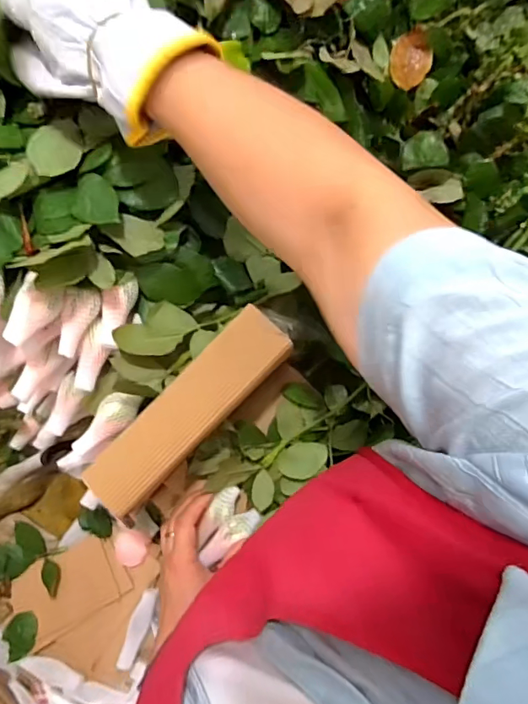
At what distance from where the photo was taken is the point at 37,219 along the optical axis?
0.415 meters

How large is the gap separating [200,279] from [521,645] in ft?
1.233

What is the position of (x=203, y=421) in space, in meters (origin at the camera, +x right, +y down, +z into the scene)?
(-0.055, 0.063, 0.425)

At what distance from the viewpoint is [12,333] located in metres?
0.393

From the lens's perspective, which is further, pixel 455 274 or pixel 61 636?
pixel 61 636

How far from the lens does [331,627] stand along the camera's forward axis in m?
0.198

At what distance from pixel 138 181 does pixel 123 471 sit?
248mm

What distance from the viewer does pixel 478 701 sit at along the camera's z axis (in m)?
0.134

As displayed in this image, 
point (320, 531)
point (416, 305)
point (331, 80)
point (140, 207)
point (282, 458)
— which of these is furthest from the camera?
point (331, 80)

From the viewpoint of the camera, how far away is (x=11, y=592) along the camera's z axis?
538 millimetres

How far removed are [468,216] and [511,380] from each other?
37.3 cm

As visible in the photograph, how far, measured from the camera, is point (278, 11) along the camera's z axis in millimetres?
484

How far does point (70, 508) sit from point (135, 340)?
29.3cm

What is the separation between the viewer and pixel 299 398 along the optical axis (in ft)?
1.677

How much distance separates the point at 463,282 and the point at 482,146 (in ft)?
1.386

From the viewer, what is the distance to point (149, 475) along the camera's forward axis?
1.331 ft

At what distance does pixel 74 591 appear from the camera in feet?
1.760

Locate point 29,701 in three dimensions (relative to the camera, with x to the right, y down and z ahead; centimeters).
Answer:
(-27.2, 40.5, 51.5)

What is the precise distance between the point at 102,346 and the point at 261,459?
0.614 feet

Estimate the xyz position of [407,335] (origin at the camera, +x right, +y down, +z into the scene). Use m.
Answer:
(0.069, -0.007, 0.234)

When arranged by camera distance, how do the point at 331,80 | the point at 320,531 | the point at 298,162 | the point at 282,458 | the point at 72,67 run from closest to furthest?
the point at 320,531 < the point at 298,162 < the point at 72,67 < the point at 282,458 < the point at 331,80

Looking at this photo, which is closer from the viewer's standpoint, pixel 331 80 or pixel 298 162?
pixel 298 162

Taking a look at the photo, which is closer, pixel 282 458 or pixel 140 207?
pixel 140 207
